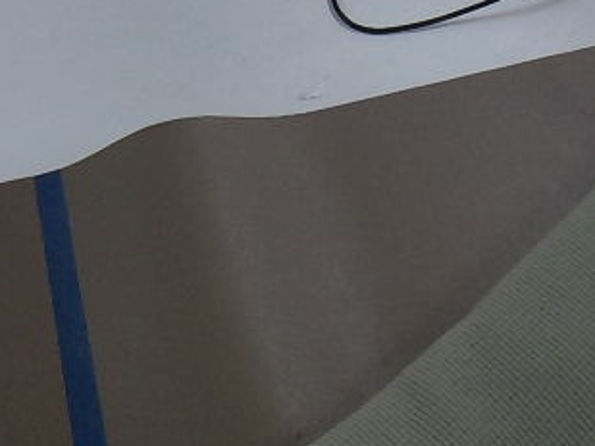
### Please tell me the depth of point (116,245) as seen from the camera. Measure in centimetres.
approximately 31.9cm

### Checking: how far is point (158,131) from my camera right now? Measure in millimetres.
approximately 345mm

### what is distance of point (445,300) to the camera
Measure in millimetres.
approximately 297mm

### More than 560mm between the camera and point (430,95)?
no

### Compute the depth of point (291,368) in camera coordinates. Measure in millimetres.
approximately 284mm

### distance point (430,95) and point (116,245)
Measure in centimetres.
approximately 13.5cm

